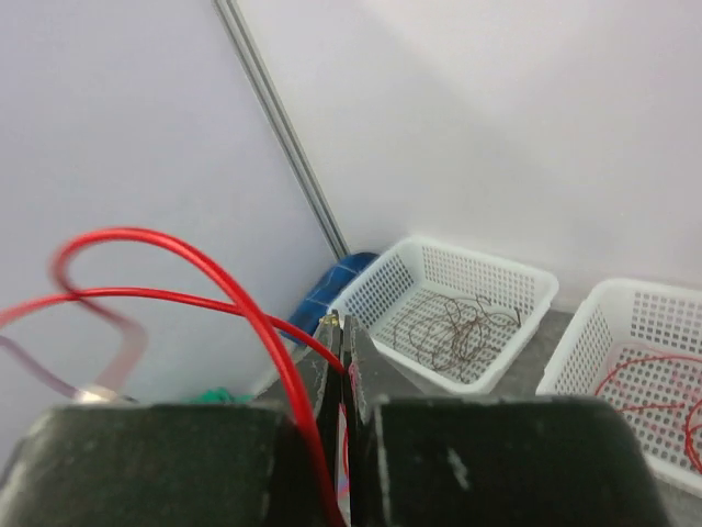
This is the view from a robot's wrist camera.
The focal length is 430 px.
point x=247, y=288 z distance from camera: 900 mm
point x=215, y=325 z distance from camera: 857 mm
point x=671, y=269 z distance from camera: 620 mm
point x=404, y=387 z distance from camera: 85 mm
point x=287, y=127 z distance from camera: 895 mm
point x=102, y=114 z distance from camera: 658 mm
